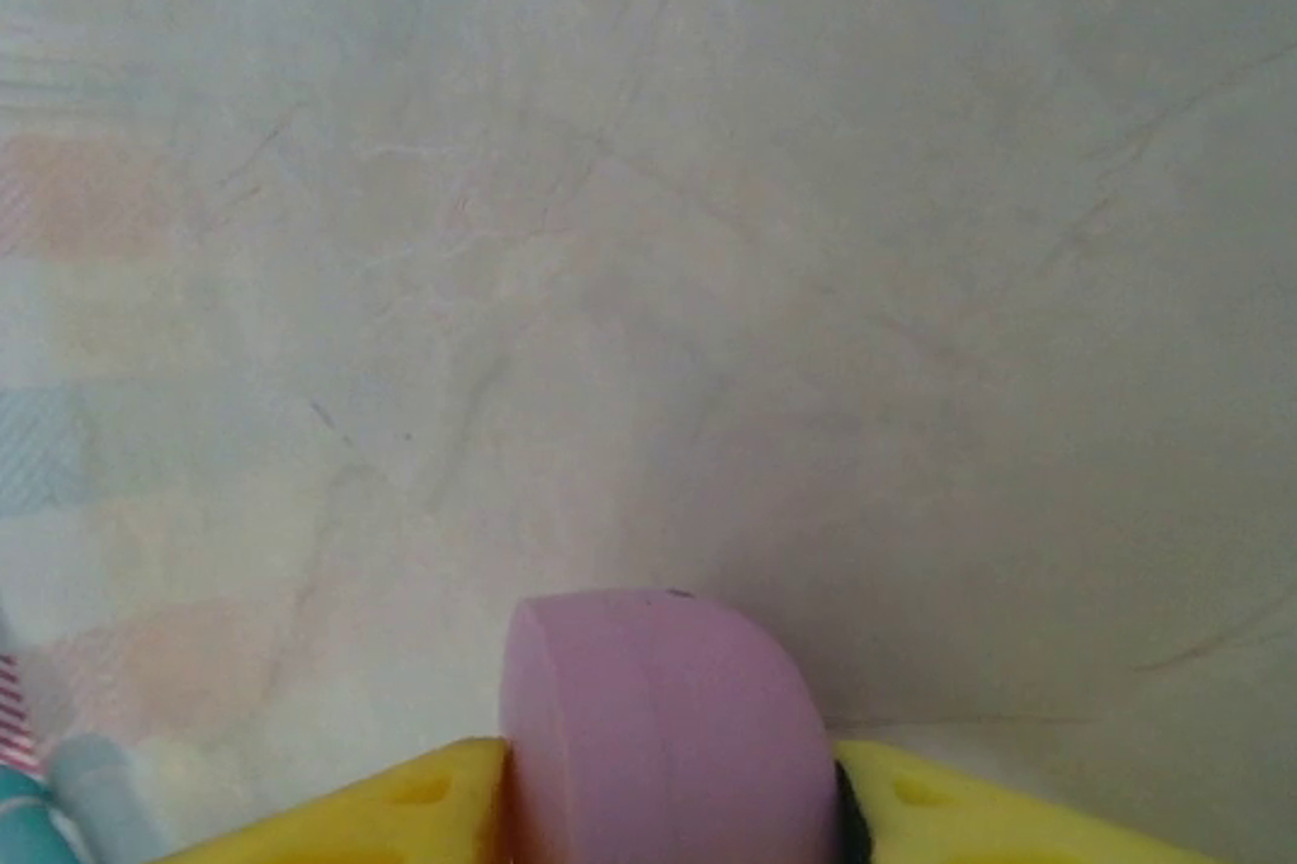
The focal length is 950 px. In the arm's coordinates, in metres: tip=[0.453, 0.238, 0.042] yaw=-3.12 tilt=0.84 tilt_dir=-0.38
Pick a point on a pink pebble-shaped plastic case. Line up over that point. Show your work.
Pink pebble-shaped plastic case: pixel (669, 722)
Spot straight below the gripper: (671, 792)
Error right in the picture: about 0.007 m
Error up in the picture: about 0.013 m
Picture right, in the arm's axes = (cos(yaw), sin(yaw)) = (cos(-3.12), sin(-3.12)) = (-1.000, -0.022)
Picture up, in the arm's axes = (-sin(yaw), cos(yaw)) = (0.022, -1.000)
Move = error right * picture right + error up * picture up = 0.007 * (-1.000, -0.022) + 0.013 * (0.022, -1.000) = (-0.007, -0.013) m
Target = tip + move = (0.453, 0.238) + (-0.007, -0.013) = (0.446, 0.225) m
Distance to move = sqrt((-0.007)^2 + (-0.013)^2) = 0.015 m
Lined up before the move (within 0.02 m)? 0.015 < 0.02, so yes
